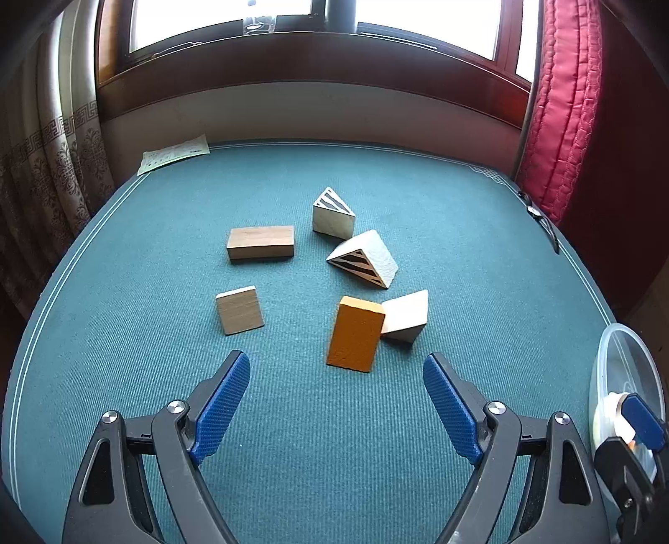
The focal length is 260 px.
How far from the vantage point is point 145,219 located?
0.825 ft

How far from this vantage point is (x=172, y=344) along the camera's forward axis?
157mm

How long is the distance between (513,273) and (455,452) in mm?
207

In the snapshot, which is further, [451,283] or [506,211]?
[506,211]

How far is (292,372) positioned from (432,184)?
34.2 centimetres

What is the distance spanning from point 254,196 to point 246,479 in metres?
0.285

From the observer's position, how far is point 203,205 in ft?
0.895

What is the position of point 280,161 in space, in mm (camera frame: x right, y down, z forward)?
(-85, -190, 365)

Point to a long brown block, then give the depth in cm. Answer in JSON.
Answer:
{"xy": [260, 242], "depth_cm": 21.4}

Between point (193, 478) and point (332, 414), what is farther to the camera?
point (332, 414)

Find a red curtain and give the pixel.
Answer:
(560,105)

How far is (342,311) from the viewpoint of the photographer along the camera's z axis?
0.159 metres

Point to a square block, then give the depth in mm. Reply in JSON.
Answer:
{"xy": [239, 310], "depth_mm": 170}

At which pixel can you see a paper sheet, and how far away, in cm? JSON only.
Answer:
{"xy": [174, 154], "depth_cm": 37.5}

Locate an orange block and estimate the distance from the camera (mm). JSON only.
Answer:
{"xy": [356, 334], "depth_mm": 159}

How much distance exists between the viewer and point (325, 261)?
22.5 cm

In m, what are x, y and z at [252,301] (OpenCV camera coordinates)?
(-0.057, 0.013, 0.173)

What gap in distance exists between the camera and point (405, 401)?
14.7 cm

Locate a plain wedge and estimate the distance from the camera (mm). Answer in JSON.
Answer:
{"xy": [407, 315], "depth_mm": 171}

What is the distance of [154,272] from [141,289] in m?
0.021

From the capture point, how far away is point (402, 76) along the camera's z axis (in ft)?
1.250

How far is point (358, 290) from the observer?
20.6 centimetres
